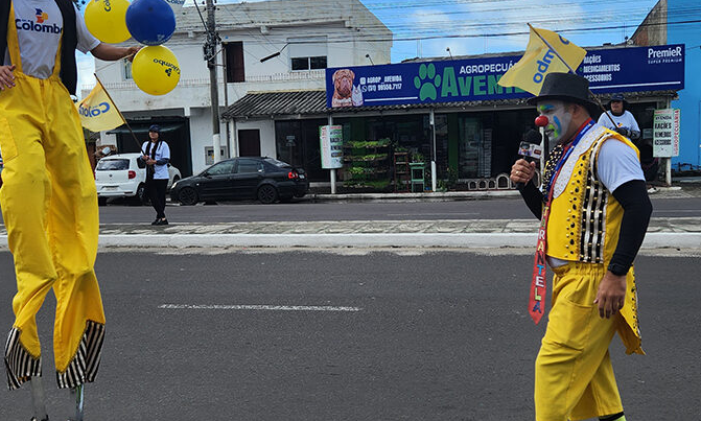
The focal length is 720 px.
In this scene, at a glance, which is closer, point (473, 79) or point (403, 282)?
point (403, 282)

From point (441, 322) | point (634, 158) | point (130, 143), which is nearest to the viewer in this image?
point (634, 158)

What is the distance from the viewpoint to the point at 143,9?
4.10 m

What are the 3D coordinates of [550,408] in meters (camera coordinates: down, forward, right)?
(0.77, 2.81, 0.77)

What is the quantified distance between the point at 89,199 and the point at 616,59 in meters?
20.8

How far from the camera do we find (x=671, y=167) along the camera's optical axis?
77.4 feet

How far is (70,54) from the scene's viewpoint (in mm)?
3769

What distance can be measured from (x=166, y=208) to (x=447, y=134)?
10.8 meters

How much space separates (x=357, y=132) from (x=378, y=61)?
251 inches

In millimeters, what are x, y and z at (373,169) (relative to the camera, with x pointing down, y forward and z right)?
(-1351, 23928, 760)

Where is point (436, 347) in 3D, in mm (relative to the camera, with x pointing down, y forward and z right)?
(974, 5142, 609)

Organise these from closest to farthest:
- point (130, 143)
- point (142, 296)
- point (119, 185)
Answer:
point (142, 296) < point (119, 185) < point (130, 143)

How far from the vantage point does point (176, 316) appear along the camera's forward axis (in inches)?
249

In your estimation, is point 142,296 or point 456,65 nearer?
point 142,296

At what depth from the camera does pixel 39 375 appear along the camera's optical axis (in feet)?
11.7

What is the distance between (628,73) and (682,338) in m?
18.3

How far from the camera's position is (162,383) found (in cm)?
449

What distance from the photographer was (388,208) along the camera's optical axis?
17774 millimetres

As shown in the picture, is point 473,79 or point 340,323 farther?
point 473,79

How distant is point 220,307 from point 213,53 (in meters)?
18.3

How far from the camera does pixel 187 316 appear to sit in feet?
20.7

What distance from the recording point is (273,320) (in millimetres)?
6082

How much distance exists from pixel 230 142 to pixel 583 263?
24.8 meters
